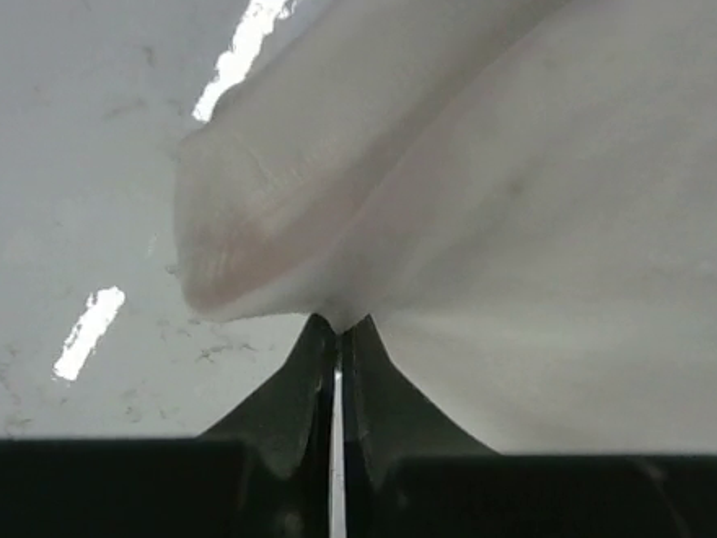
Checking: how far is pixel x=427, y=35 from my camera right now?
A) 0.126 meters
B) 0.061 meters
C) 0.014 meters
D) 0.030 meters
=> A
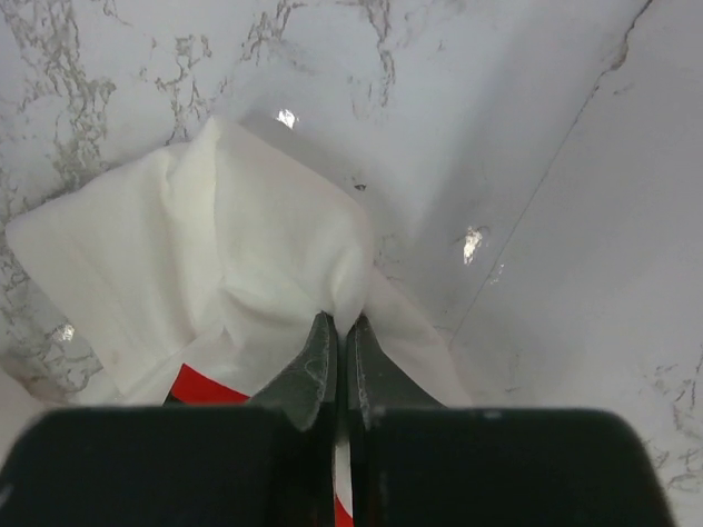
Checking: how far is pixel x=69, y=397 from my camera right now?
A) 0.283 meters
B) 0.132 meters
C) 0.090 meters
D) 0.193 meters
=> D
